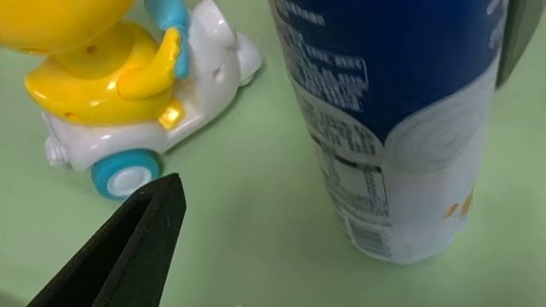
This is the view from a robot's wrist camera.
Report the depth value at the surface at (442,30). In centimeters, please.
About 9.5 centimeters.
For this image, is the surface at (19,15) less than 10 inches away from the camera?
Yes.
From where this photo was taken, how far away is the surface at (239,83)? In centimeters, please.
About 24.5 centimeters.
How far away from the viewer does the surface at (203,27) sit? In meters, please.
About 0.221 meters.
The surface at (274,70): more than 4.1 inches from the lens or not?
Yes.
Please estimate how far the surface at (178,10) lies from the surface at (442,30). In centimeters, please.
About 13.6 centimeters.
